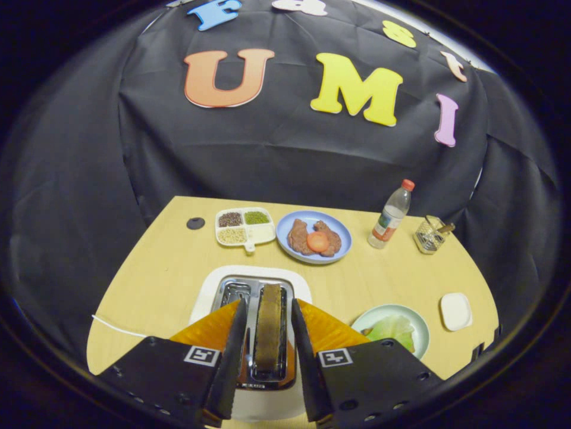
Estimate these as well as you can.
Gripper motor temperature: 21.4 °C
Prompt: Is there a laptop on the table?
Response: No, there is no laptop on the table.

Prompt: The surface at (116, 264) or the worktop at (156, 280), farther from camera? Answer in JSON.
Response: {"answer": "surface at (116, 264)"}

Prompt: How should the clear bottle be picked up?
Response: Grip it gently around the middle and keep it upright so that it isn't crushed or tipped over.

Prompt: Has the surface at (375, 273) got more than 20 centimeters of space between it and the camera? Answer in JSON.
Response: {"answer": true}

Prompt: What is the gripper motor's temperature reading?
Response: The gripper motor's temperature reads 21.4 °C.

Prompt: Compute the depth of the surface at (288, 122) in camera coordinates. I need it in cm. A rough figure will do. Answer in JSON.
Response: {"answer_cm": 61}

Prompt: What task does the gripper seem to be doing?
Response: It seems to be preparing food, with its jaws at a slice of bread in a toaster.

Prompt: depth of the surface at (416, 138)
I need it in cm. A rough figure will do. Answer in JSON.
Response: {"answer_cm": 63}

